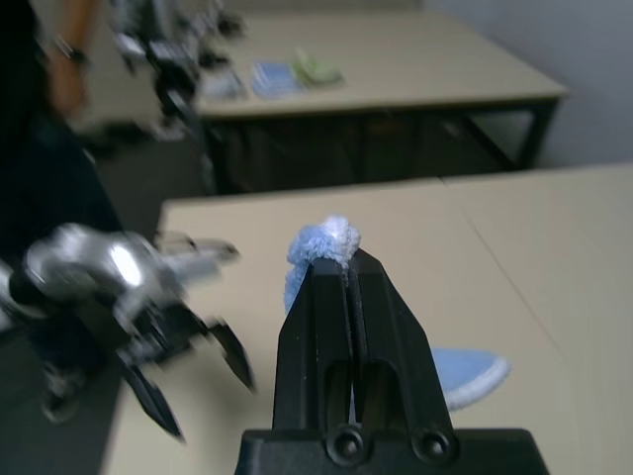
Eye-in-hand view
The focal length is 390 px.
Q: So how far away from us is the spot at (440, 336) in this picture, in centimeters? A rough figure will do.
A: 53 centimeters
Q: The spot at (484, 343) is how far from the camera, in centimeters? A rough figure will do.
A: 52 centimeters
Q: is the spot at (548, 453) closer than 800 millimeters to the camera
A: yes
